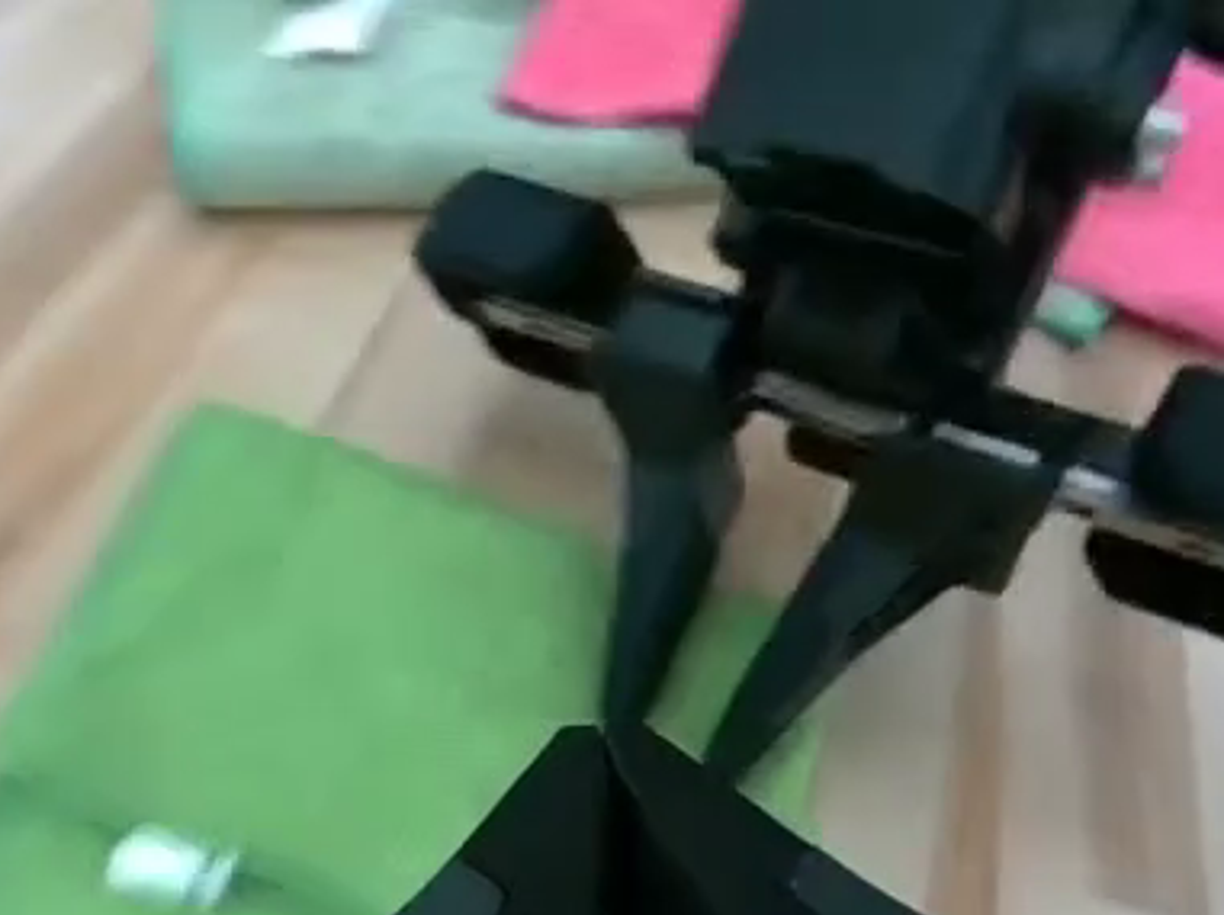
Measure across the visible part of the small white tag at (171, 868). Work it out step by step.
Actual size ≈ 2.5 cm
Edges: (107, 854), (232, 882)
Size in pixels = √((232 - 107)² + (882 - 854)²) = 128 px
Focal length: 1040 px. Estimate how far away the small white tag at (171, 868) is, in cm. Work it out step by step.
Depth = focal length × actual size / size in pixels = 1040 × 2.5 / 128 = 20.3 cm
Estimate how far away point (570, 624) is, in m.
0.242
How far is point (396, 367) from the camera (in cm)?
28.9
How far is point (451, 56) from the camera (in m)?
0.360
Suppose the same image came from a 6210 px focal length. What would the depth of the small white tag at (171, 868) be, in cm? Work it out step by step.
Depth = focal length × actual size / size in pixels = 6210 × 2.5 / 128 = 121.3 cm
